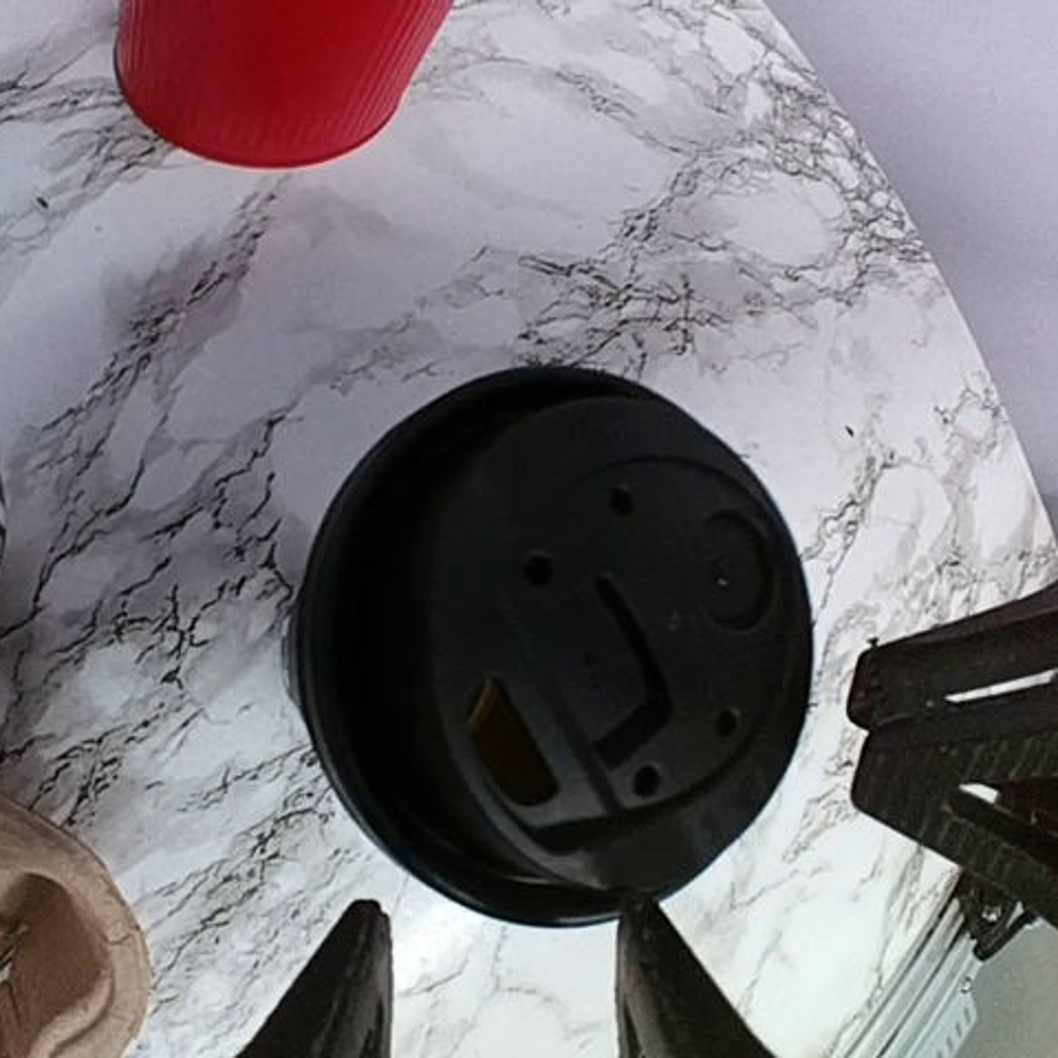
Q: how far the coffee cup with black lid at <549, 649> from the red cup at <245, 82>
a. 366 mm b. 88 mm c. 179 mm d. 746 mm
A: c
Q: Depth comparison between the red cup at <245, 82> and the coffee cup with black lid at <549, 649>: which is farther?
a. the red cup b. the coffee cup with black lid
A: a
